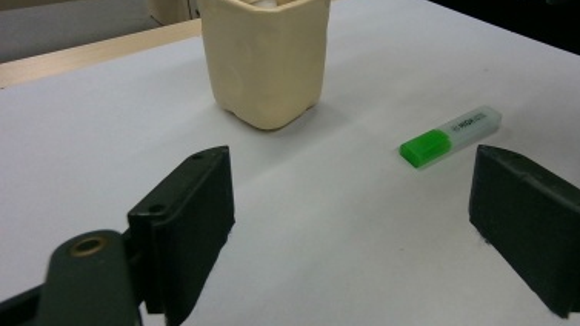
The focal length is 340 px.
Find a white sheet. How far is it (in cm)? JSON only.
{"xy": [331, 265], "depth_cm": 21.4}
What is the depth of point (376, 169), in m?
0.28
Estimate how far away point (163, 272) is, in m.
0.07
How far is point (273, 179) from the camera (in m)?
0.26
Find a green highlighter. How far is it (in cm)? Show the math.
Pixel: (450, 134)
Edges: (445, 123), (457, 148)
Size in pixels = sqrt((457 - 445)^2 + (148 - 123)^2) = 28 px
True size ≈ 2.6 cm
Distance from the camera = focal length * true size / size in pixels = 340 * 2.6 / 28 = 31.6 cm
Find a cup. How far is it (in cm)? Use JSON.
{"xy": [263, 42], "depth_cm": 24.5}
